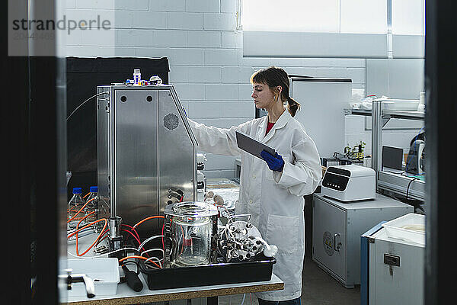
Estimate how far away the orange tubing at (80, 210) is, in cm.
255.6
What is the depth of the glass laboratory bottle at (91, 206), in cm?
268.4
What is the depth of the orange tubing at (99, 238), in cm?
218.8
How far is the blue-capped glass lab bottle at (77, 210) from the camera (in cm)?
279.1
